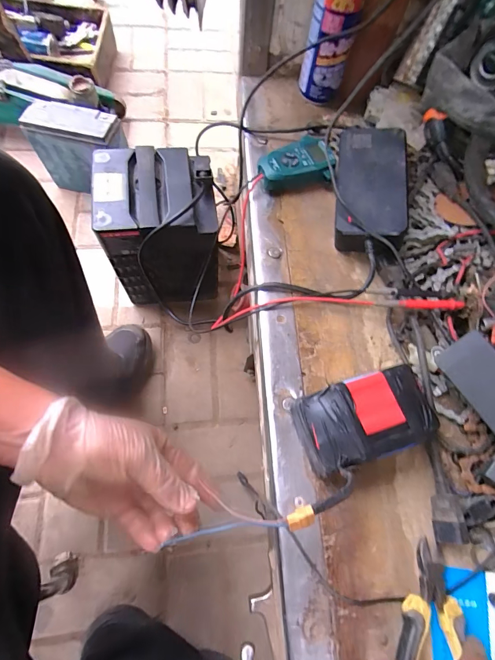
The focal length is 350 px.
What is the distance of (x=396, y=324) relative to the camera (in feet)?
1.432

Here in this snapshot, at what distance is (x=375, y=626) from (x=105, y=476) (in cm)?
27.8

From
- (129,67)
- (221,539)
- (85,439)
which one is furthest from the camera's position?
(129,67)

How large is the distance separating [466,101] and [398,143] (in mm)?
87

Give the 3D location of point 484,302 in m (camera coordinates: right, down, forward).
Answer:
(0.279, -0.033, 0.404)

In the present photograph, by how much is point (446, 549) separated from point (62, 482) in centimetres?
36.2

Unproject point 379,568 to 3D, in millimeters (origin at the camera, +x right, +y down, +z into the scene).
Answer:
(128, 227, 338)

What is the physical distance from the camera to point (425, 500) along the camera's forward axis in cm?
36.2

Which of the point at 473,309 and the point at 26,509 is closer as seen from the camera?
the point at 473,309

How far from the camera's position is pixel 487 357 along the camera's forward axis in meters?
0.353

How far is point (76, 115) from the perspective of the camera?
68.5 centimetres

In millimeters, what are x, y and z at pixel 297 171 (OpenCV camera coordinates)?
(70, -216, 472)

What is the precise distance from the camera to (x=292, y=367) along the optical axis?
400 mm

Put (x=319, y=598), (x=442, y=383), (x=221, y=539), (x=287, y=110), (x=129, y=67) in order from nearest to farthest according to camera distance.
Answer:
(x=319, y=598), (x=442, y=383), (x=287, y=110), (x=221, y=539), (x=129, y=67)

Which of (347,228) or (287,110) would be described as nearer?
(347,228)

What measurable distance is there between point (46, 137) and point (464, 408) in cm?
84.6

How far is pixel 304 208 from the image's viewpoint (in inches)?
18.62

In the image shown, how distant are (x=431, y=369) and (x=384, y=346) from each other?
0.058m

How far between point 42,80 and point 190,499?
95.8 cm

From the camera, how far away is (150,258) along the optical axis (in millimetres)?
582

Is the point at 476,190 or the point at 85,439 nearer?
the point at 85,439

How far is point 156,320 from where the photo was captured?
0.729 meters

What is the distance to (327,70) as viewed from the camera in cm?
51.2
